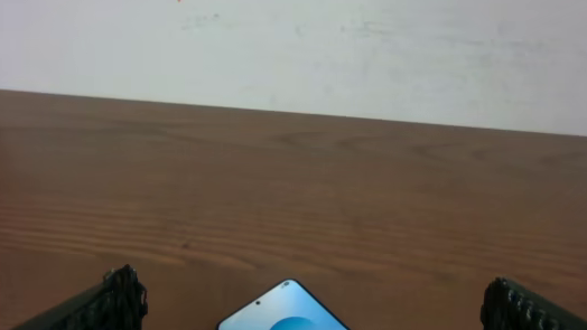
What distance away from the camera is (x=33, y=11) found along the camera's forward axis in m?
0.56

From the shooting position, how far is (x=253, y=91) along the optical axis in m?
0.60

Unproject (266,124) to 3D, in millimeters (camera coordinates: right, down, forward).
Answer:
(-42, -63, 573)

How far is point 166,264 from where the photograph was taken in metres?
0.32

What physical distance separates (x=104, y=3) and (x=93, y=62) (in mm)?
95

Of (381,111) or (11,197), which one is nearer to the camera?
(11,197)

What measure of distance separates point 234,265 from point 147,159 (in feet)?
0.71

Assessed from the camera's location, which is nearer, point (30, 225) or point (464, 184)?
point (30, 225)

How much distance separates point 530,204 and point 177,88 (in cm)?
54.1

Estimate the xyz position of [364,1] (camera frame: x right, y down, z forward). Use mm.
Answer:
(104, -238, 527)

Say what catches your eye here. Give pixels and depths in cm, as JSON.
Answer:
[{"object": "white wall", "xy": [310, 35], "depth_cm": 55.5}, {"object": "phone", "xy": [307, 298], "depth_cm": 28.2}]

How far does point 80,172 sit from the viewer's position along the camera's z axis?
0.43 m

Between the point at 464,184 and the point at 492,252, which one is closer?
the point at 492,252

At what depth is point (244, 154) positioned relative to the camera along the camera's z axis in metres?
0.49

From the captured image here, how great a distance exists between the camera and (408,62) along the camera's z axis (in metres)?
0.57

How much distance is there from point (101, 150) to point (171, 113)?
5.33 inches

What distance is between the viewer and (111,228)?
35.4cm

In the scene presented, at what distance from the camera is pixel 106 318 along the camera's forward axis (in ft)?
0.28
